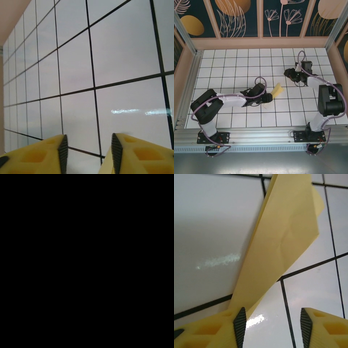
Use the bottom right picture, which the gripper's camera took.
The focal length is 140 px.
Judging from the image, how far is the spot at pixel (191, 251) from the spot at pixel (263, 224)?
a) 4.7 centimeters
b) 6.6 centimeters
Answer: b
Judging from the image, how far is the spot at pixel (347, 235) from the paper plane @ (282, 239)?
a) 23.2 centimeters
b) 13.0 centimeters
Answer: b
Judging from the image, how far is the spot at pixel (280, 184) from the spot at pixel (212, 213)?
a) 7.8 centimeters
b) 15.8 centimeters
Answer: a
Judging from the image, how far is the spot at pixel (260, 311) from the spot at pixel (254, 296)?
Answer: 1.6 centimeters
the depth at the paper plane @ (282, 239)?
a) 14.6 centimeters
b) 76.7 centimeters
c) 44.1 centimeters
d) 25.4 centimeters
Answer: a
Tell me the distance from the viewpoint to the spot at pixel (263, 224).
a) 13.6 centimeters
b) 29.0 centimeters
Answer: a
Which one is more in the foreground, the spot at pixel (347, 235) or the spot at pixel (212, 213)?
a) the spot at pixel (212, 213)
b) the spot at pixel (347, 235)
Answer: a
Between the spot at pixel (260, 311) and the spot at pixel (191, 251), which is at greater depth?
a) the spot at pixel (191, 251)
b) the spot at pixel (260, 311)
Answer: b
